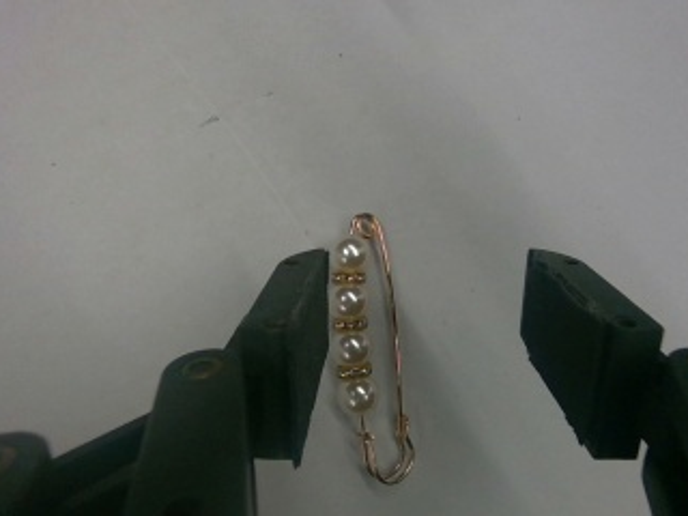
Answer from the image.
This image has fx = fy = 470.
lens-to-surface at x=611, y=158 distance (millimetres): 153
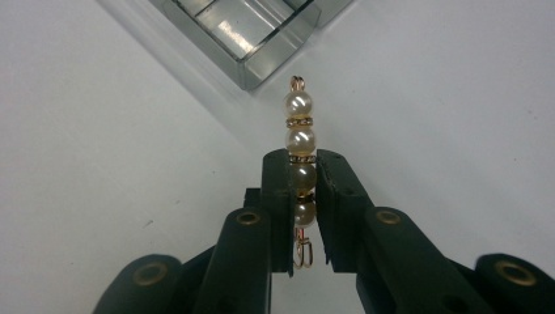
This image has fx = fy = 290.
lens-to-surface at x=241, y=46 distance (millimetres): 177
